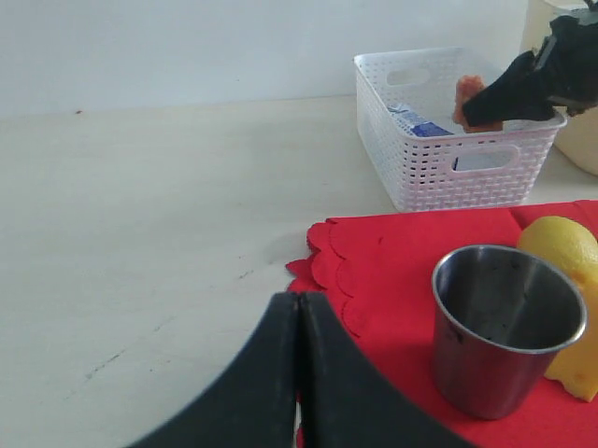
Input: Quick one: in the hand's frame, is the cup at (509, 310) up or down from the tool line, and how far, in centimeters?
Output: down 9.3 cm
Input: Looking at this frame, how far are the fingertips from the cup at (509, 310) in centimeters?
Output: 21.8 cm
